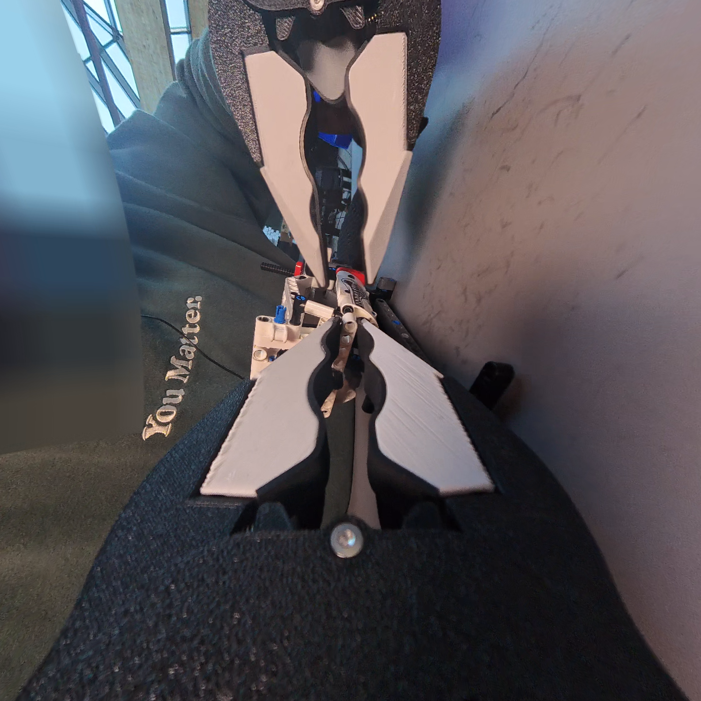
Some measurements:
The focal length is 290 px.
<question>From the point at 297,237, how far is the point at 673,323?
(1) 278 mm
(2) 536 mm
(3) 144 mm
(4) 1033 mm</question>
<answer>(3)</answer>
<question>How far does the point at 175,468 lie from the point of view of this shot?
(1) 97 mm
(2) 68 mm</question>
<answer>(2)</answer>
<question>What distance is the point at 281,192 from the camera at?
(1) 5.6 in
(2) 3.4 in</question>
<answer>(1)</answer>
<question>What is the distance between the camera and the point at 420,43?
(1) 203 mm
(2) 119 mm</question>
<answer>(2)</answer>
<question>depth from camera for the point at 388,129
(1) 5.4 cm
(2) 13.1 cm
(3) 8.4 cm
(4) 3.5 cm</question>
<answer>(2)</answer>
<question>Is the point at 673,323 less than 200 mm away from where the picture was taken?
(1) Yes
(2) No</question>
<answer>(1)</answer>
